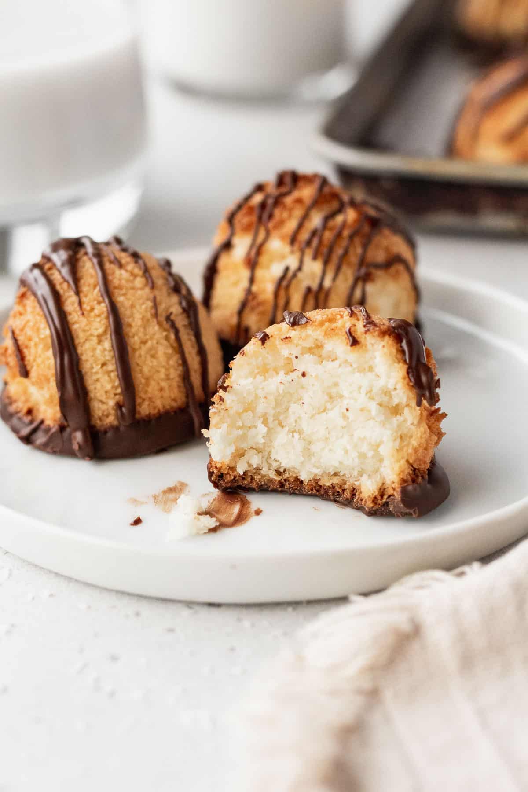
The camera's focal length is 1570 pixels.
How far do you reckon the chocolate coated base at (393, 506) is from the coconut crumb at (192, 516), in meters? 0.039
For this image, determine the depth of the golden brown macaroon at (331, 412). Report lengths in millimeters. 311
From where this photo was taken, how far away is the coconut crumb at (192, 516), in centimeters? 30.2
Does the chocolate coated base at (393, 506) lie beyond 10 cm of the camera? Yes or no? yes
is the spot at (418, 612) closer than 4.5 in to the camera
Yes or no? no
